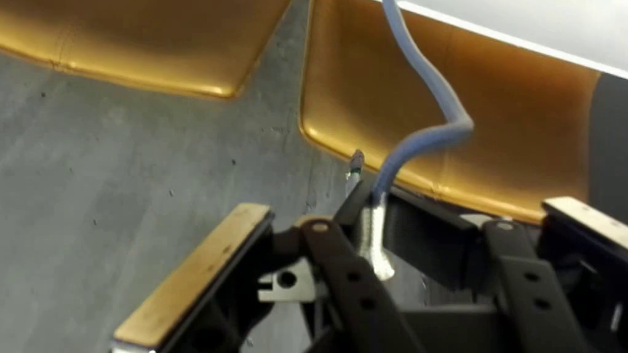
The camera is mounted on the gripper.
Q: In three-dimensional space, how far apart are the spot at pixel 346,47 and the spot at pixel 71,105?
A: 32.3 cm
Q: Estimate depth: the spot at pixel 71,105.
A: 50.3 cm
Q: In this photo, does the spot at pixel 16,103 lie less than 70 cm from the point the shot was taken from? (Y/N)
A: Y
